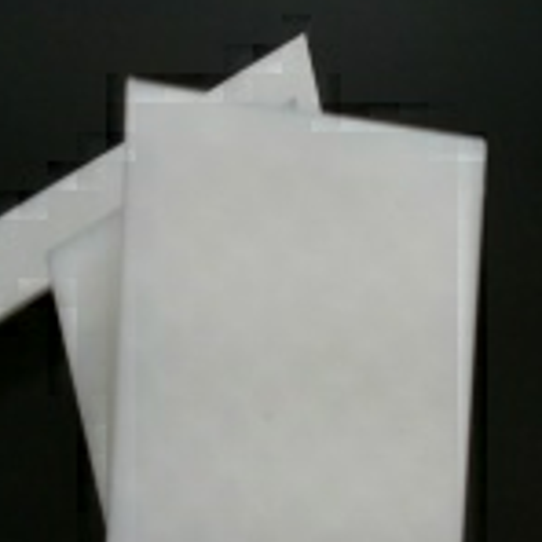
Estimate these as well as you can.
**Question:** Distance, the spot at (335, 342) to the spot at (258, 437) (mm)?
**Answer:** Just about 15 mm.

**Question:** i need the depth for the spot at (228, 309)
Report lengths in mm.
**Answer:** Looks like 93 mm.

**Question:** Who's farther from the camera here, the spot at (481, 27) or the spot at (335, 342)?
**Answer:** Looks like the spot at (481, 27).

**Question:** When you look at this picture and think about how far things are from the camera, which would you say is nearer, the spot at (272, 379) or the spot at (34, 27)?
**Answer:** It looks like the spot at (272, 379) is nearer.

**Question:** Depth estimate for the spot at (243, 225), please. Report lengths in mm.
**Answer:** It's 92 mm away.

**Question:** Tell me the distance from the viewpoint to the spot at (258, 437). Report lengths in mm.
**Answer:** Depth: 94 mm.

